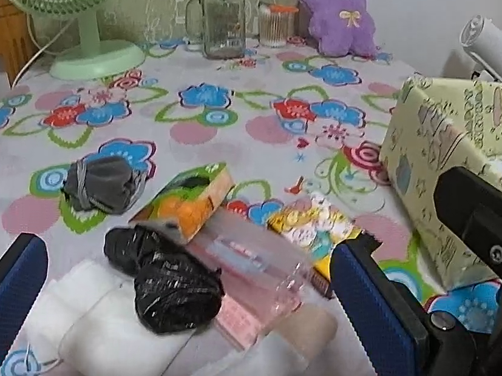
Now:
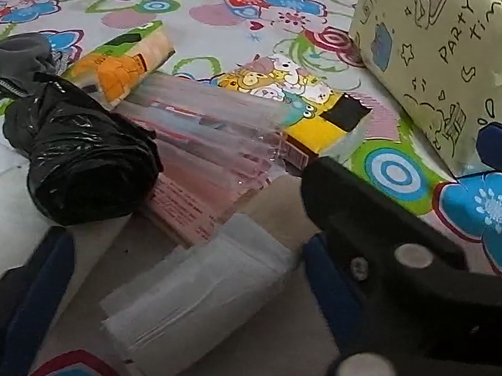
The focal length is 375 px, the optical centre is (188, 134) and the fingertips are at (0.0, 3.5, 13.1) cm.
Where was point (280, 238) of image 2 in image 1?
[301, 350]
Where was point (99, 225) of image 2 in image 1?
[181, 333]
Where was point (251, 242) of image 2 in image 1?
[281, 353]
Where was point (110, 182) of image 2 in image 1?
[192, 311]
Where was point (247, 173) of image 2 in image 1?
[284, 298]
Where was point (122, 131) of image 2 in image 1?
[199, 273]
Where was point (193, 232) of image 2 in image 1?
[243, 338]
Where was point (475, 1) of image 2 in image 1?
[472, 160]
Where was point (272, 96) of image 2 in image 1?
[307, 236]
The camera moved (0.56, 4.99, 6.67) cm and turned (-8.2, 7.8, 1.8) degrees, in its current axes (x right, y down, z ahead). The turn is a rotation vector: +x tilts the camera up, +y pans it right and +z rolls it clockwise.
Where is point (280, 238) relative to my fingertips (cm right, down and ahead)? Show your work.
Match in image 1: (301, 350)
Lens distortion: too large to triangulate
Estimated depth ≈ 12.0 cm
Right of the camera ≈ 3.1 cm
Down from the camera ≈ 3.5 cm
From the fingertips = (right, down, depth) - fingertips = (3.1, 3.5, 12.0) - (0.0, 3.5, 13.1) = (3.1, 0.0, -1.1) cm
Would the fingertips close on that exact spot? maybe
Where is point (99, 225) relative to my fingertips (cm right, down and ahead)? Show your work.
Match in image 1: (181, 333)
Lens distortion: too large to triangulate
Estimated depth ≈ 13.7 cm
Right of the camera ≈ -3.4 cm
Down from the camera ≈ 3.5 cm
From the fingertips = (right, down, depth) - fingertips = (-3.4, 3.5, 13.7) - (0.0, 3.5, 13.1) = (-3.4, 0.0, 0.6) cm
Would the fingertips close on that exact spot? maybe
